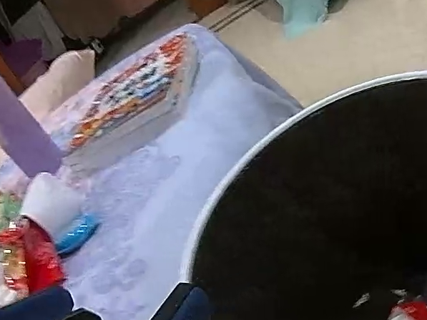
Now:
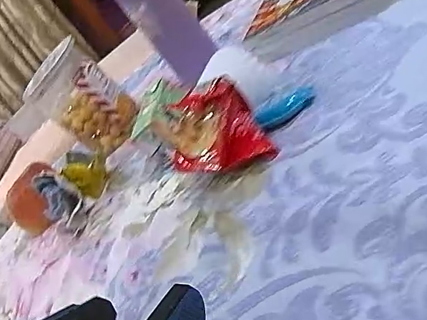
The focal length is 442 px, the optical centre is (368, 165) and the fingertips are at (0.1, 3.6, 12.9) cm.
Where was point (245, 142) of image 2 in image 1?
[46, 269]
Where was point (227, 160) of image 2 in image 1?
[33, 286]
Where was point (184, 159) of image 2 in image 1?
[10, 278]
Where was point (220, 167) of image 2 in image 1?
[28, 291]
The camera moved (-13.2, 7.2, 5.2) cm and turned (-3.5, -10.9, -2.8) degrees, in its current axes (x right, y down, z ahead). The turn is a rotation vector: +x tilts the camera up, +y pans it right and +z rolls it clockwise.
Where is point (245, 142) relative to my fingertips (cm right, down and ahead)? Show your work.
Match in image 1: (46, 269)
Lens distortion: too large to triangulate
Depth ≈ 28.5 cm
Right of the camera ≈ -8.2 cm
Down from the camera ≈ -1.6 cm
Offset = (right, down, depth) − fingertips = (-8.2, -1.6, 28.5) − (0.1, 3.6, 12.9) = (-8.3, -5.2, 15.6) cm
Would closing now pinch that exact spot? no
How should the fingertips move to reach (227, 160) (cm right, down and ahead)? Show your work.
Match in image 1: (33, 286)
Lens distortion: too large to triangulate
Depth ≈ 27.3 cm
Right of the camera ≈ -9.0 cm
Down from the camera ≈ -0.4 cm
Offset = (right, down, depth) − fingertips = (-9.0, -0.4, 27.3) − (0.1, 3.6, 12.9) = (-9.1, -4.0, 14.4) cm
Would closing now pinch that exact spot? no
